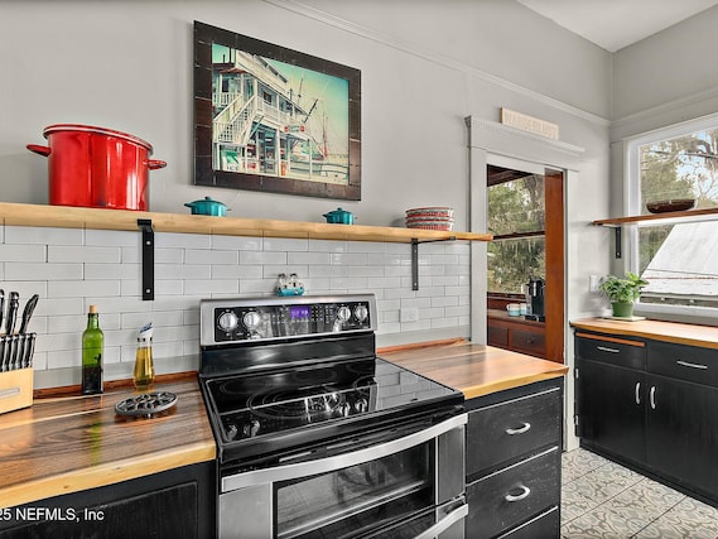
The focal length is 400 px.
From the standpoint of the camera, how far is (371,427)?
1155 millimetres

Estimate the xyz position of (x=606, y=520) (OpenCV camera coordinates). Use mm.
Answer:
(1288, 1307, 2043)

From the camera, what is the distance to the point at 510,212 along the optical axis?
13.9 feet

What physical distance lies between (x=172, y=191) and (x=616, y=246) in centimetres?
322

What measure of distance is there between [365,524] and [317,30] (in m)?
2.01

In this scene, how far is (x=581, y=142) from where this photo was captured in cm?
299

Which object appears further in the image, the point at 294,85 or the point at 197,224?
the point at 294,85

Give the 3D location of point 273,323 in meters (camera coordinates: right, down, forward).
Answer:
(-0.34, 0.22, 1.61)

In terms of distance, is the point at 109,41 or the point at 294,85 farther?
the point at 294,85

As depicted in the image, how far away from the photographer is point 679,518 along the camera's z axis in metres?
2.05

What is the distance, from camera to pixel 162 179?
1.55 m

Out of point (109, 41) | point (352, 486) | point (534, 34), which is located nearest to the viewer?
point (352, 486)

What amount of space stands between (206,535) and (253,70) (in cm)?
166

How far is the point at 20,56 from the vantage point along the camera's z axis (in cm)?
134

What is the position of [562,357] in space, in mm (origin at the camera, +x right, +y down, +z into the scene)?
(1468, 638, 2844)

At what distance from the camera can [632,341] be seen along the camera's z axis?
2497 millimetres

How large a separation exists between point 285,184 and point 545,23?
2.32 metres

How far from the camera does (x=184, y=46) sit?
1.60 meters

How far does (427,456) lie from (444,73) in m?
1.99

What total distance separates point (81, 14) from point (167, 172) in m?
0.59

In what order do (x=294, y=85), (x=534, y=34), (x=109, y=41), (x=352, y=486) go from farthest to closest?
(x=534, y=34) > (x=294, y=85) > (x=109, y=41) > (x=352, y=486)

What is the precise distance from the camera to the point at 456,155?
90.5 inches
